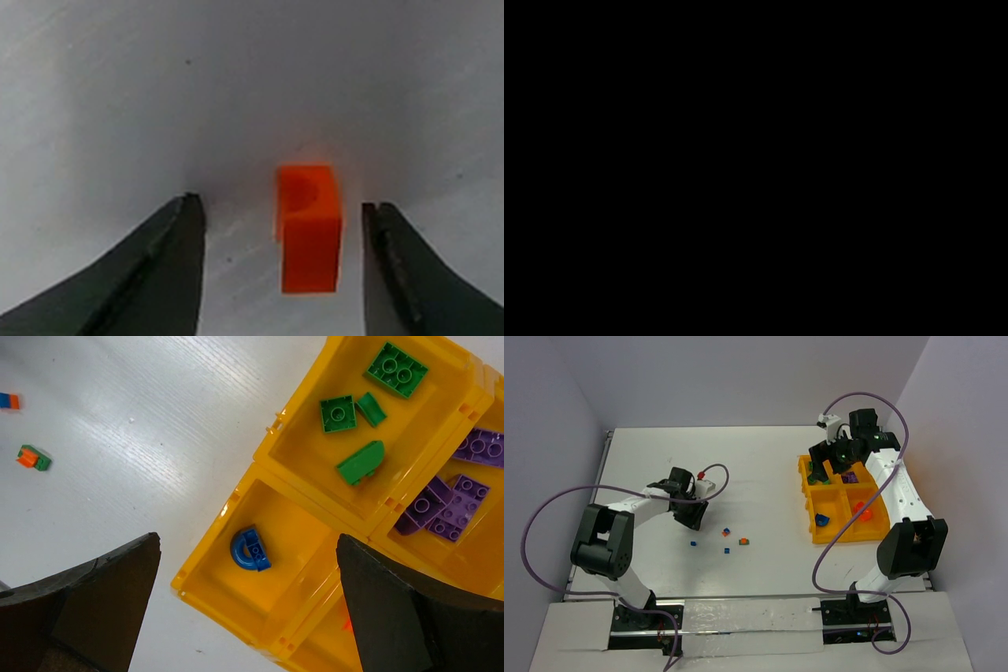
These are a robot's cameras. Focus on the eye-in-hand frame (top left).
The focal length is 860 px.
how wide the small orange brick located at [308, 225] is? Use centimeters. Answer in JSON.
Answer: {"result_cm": 1}
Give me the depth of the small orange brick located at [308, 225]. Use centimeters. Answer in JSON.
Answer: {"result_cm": 14}
